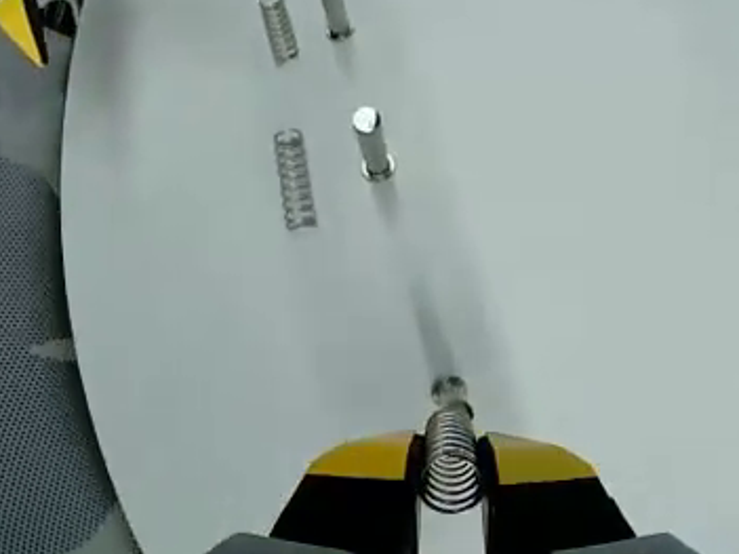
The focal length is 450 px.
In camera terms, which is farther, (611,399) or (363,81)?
(363,81)

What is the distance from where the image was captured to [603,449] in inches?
7.65

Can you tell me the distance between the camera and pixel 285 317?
0.728 feet

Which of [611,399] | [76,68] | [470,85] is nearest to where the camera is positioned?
[611,399]

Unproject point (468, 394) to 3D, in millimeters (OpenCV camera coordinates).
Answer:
(46, 57, 206)

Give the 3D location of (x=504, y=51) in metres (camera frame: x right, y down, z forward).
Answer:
(0.078, -0.136, 0.236)

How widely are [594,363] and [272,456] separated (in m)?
0.169

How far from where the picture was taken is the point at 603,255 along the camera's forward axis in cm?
21.1

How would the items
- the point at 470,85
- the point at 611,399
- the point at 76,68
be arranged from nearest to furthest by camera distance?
the point at 611,399 → the point at 470,85 → the point at 76,68

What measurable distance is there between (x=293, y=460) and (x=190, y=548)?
9.1cm

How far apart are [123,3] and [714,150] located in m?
0.456

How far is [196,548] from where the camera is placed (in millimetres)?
205

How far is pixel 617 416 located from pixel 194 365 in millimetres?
222

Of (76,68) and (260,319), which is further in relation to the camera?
(76,68)

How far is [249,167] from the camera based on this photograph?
23.8 cm

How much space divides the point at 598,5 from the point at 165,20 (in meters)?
0.312

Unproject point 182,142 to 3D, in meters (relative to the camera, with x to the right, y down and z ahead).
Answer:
(-0.116, -0.079, 0.246)

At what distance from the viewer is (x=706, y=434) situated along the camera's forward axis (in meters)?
0.187

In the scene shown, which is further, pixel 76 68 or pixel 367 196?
pixel 76 68

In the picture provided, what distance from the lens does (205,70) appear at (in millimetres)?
254

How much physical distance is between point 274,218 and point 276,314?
1.99 inches

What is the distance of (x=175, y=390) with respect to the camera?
0.726ft

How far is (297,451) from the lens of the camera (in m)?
0.210
